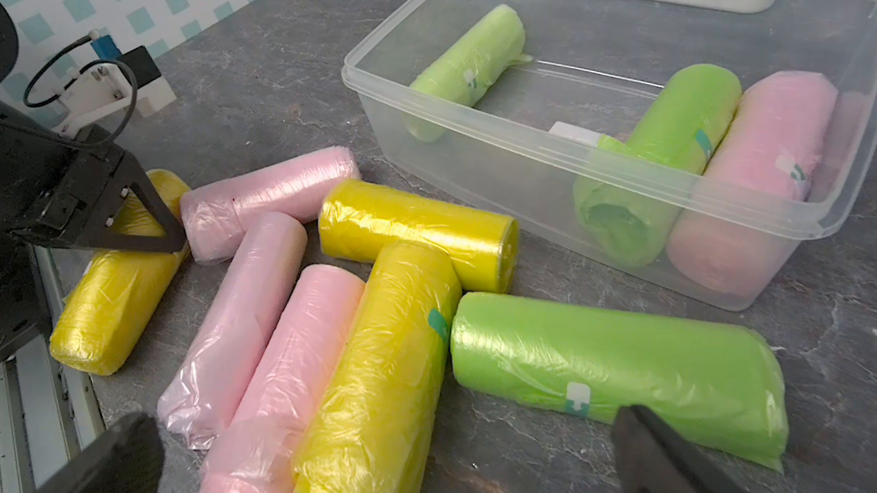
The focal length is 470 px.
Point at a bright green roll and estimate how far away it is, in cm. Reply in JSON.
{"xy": [584, 362], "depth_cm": 22.3}
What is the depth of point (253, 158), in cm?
46.4
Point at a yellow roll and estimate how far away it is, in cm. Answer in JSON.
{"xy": [361, 454], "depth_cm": 20.7}
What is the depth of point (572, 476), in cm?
22.9
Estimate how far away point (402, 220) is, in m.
0.303
